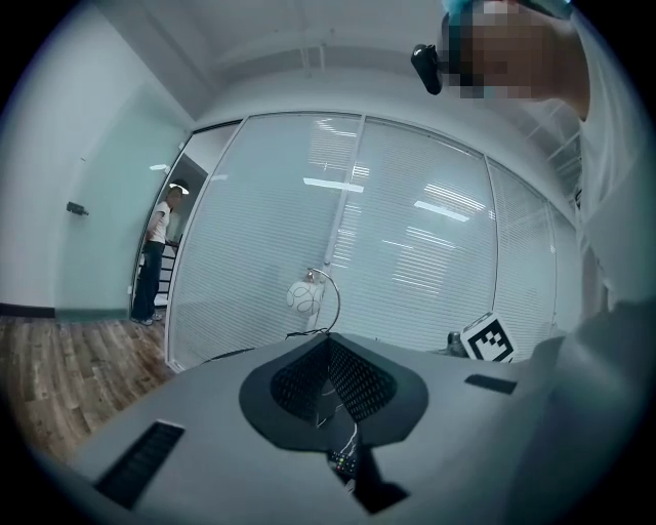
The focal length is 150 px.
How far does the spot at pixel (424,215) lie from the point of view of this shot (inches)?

About 32.1 in from the camera.

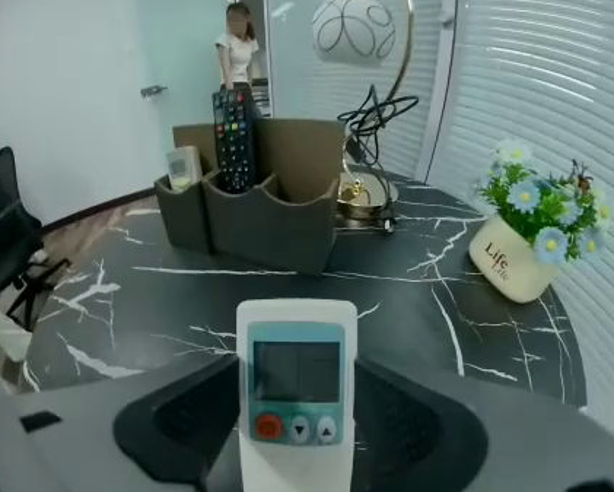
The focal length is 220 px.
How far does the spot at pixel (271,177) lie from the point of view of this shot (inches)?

About 10.2 in from the camera.

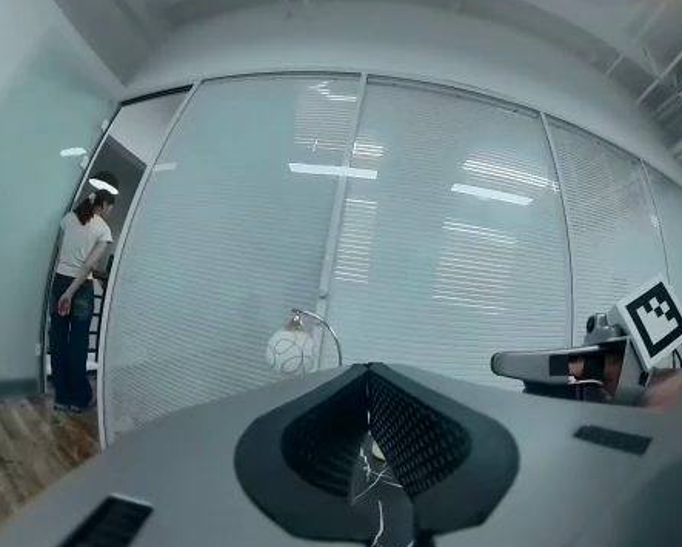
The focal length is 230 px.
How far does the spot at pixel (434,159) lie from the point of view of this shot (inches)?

About 36.6 in from the camera.

